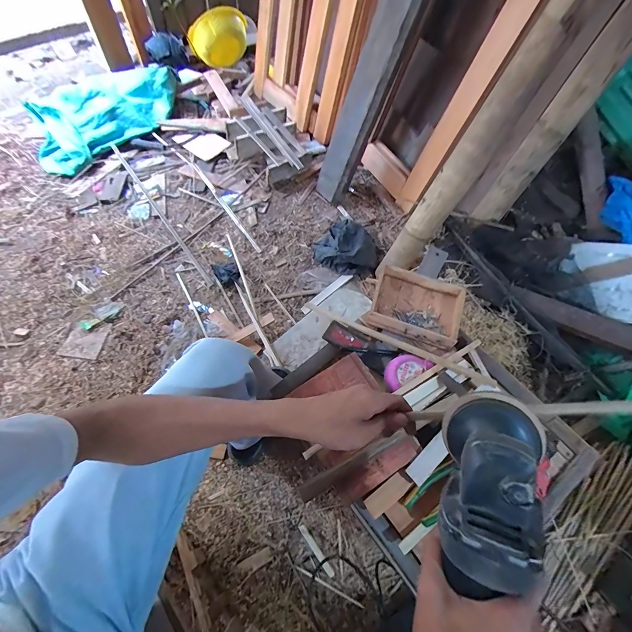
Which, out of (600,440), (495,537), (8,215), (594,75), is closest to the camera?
(495,537)

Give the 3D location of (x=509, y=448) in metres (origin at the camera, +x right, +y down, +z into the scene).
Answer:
(0.157, 0.107, 0.258)

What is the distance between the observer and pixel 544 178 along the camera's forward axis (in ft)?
3.49

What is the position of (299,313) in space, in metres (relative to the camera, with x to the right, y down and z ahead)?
(-0.052, -0.006, 1.007)

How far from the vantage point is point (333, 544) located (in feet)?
2.41

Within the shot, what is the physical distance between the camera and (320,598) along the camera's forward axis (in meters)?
0.69

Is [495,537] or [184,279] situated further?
[184,279]

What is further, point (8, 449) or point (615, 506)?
point (615, 506)

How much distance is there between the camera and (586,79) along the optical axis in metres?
0.71

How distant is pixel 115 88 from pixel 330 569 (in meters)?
1.71

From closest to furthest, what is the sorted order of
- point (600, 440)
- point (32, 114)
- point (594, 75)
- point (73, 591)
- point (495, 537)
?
1. point (495, 537)
2. point (73, 591)
3. point (594, 75)
4. point (600, 440)
5. point (32, 114)

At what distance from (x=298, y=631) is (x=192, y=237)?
3.535ft

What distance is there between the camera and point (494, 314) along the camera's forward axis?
915mm

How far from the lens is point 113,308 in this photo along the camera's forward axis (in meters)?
0.92

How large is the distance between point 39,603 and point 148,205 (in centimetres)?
106.7

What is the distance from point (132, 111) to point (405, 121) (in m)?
1.06

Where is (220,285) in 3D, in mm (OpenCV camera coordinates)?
(-303, -95, 1006)

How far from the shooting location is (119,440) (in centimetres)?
33.7

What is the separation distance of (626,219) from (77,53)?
6.920ft

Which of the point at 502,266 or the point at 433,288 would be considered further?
the point at 502,266

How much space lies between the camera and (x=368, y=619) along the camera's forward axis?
67.2cm

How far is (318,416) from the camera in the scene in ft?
1.09

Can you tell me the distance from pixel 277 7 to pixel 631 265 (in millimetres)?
1595
